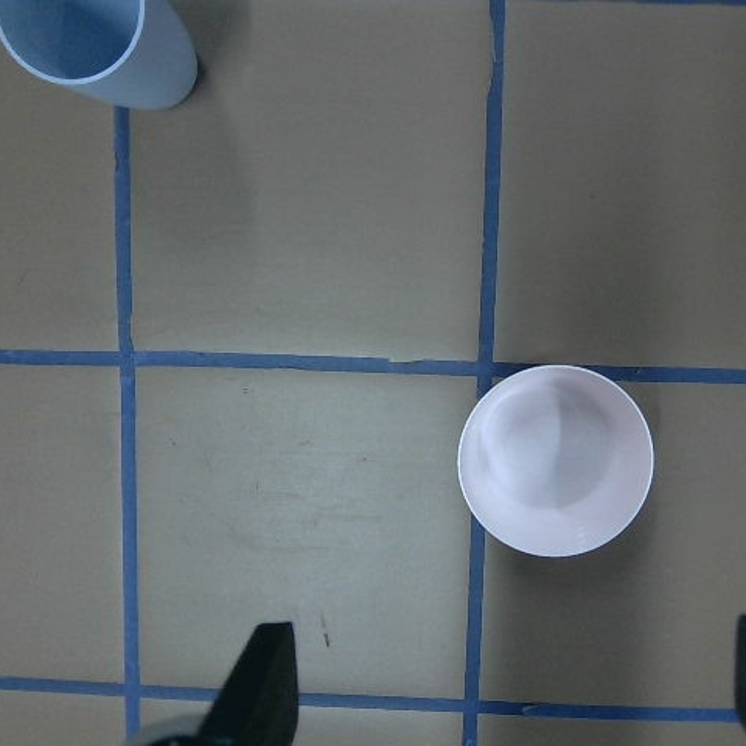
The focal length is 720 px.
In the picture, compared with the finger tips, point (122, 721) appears lower.
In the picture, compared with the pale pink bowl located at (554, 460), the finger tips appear lower.
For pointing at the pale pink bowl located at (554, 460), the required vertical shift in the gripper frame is down.
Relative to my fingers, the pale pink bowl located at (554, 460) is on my right.
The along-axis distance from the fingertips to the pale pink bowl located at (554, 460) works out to 318mm.
